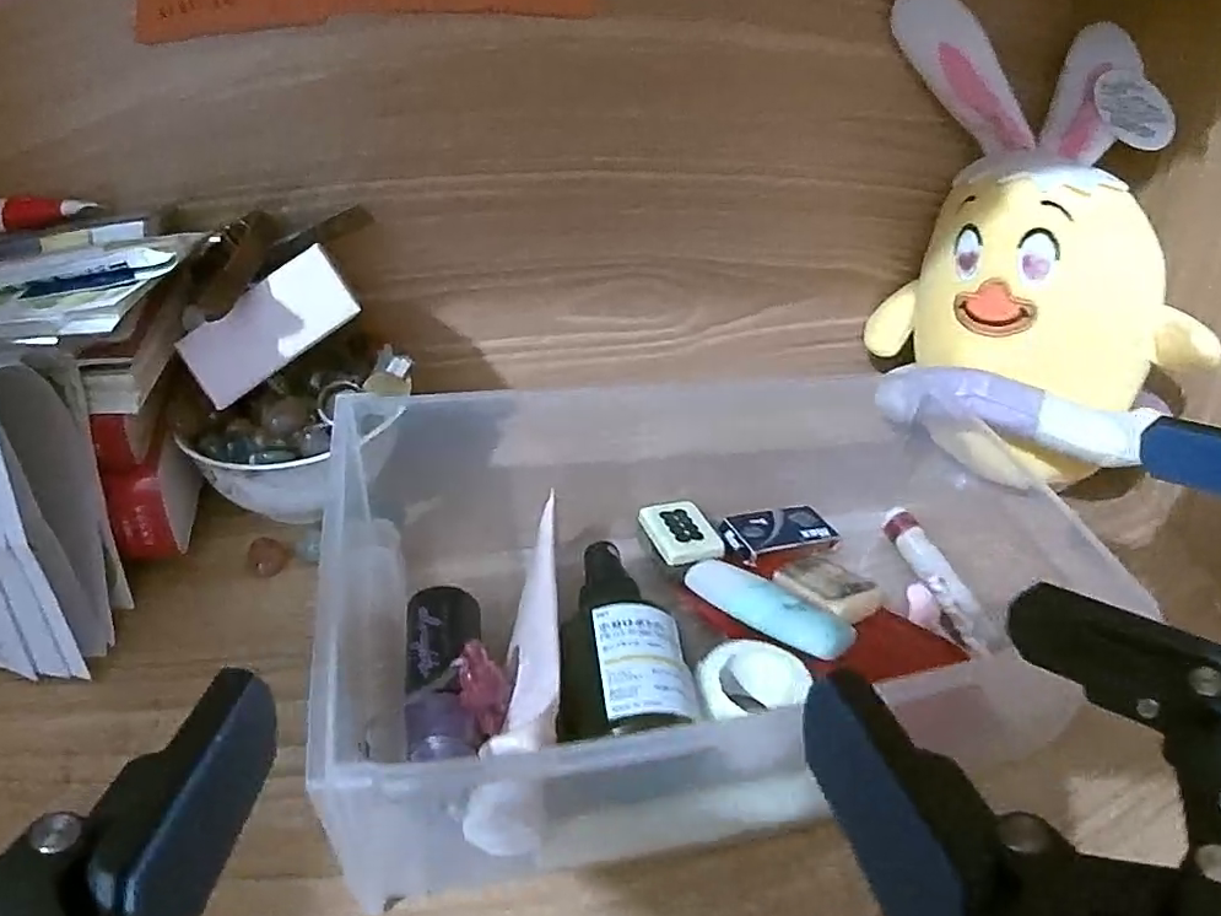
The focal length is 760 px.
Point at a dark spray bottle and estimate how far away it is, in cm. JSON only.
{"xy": [626, 677], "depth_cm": 21.0}
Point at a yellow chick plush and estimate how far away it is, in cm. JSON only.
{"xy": [1042, 283], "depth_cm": 29.6}
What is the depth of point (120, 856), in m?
0.067
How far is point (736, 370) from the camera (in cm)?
43.4
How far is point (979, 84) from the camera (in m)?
0.319
